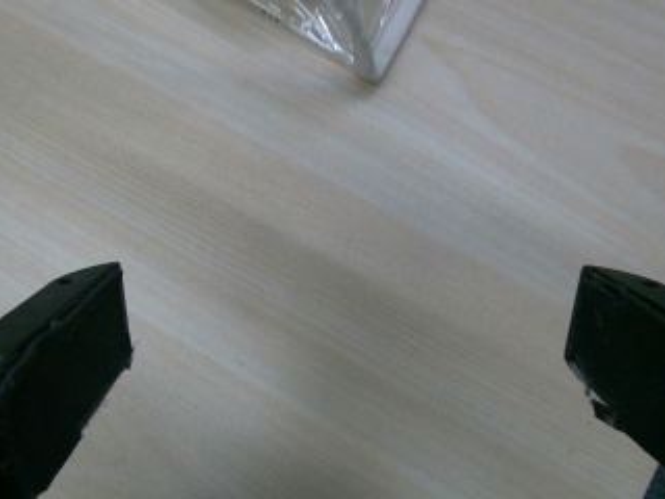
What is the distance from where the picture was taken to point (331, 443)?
164 millimetres

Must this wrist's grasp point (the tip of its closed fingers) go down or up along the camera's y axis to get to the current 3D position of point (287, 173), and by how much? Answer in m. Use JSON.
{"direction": "up", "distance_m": 0.036}

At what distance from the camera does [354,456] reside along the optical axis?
0.16 meters

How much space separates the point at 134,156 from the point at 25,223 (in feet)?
0.17

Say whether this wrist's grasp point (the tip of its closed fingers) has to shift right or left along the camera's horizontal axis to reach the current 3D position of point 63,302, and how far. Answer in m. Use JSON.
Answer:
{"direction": "left", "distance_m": 0.045}

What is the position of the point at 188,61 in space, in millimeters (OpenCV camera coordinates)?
(-59, -77, 180)

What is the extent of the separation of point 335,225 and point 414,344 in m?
0.05

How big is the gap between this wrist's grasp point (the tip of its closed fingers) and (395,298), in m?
0.06

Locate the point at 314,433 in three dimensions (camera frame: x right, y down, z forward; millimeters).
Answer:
(-7, 67, 164)

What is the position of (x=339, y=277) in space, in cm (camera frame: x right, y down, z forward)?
(0.2, 1.1, 17.1)

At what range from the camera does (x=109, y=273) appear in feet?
0.27

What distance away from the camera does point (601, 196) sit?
17.5 centimetres

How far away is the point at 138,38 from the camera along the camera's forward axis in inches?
7.12

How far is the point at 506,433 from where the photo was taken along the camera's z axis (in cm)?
16.5

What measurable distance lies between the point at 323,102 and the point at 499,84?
69 mm

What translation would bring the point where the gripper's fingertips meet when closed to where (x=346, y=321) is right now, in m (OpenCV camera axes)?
(0.003, 0.020, 0.056)

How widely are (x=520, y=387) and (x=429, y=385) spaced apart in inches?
1.29

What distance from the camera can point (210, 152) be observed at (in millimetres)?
176

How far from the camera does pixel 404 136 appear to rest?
0.582ft

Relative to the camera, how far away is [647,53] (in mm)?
182

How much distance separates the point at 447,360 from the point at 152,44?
0.17 metres

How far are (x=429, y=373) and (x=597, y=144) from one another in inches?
4.26
